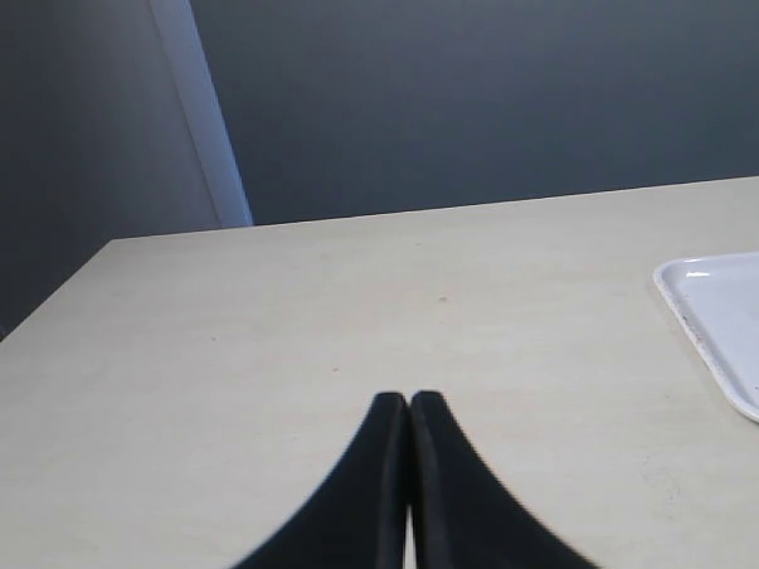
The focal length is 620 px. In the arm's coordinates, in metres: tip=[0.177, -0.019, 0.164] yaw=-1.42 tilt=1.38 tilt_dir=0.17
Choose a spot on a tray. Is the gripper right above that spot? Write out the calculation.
Tray: pixel (755, 332)
Spot straight below the gripper: below the picture
Error right in the picture ≈ 0.229 m
Error up in the picture ≈ 0.266 m
Picture right, in the arm's axes = (cos(yaw), sin(yaw)) = (cos(-1.42), sin(-1.42)) = (0.150, -0.989)
Picture up, in the arm's axes = (-sin(yaw), cos(yaw)) = (0.989, 0.150)
Move = error right · picture right + error up · picture up = 0.229 · (0.150, -0.989) + 0.266 · (0.989, 0.150) = (0.297, -0.187) m
New position = tip + move = (0.177, -0.019) + (0.297, -0.187) = (0.474, -0.206) m
Distance to move = √(0.297² + (-0.187)²) = 0.351 m
Lined up (within 0.02 m)? 0.351 ≥ 0.02, so no
